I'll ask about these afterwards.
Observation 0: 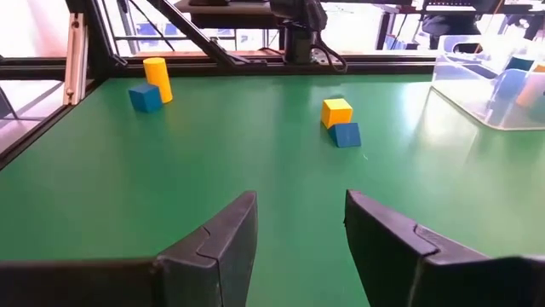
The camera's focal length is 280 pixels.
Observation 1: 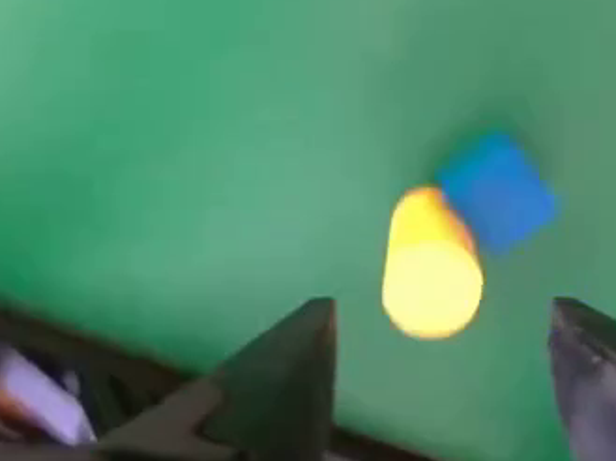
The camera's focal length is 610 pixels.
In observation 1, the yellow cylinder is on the right.
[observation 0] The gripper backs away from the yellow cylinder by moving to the right.
